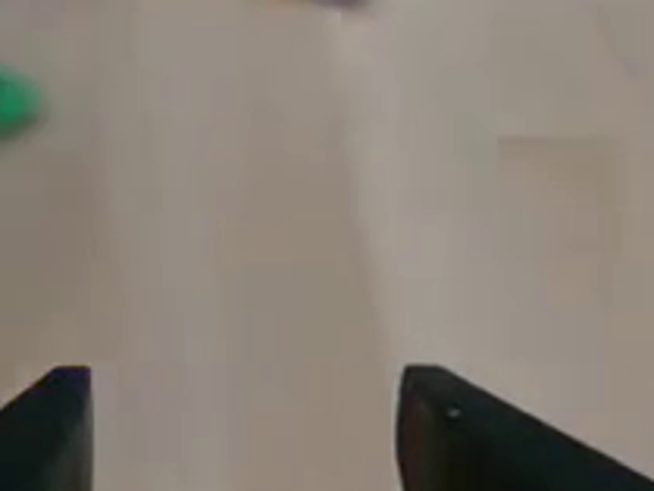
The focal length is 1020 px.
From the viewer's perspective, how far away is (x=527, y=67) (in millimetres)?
358

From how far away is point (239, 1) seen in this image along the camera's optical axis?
35.3cm

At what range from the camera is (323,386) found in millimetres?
267

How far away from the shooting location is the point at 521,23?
0.371m

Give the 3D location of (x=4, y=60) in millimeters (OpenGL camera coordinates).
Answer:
(-104, 60, -315)

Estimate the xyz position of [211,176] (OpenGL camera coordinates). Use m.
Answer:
(-0.035, 0.021, -0.303)

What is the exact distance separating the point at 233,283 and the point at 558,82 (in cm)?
14.2

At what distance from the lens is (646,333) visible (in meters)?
0.298

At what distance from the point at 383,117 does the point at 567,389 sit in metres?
0.103

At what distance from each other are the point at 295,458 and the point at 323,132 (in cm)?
11.1

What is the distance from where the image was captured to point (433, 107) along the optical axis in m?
0.338

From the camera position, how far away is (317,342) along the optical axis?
27.5 centimetres

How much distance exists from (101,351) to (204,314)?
30 millimetres

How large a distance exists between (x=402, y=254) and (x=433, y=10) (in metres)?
0.111

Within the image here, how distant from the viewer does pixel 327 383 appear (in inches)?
10.55

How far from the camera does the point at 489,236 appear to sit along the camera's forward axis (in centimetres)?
30.8

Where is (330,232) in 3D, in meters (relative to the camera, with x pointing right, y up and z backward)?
(0.000, 0.004, -0.298)
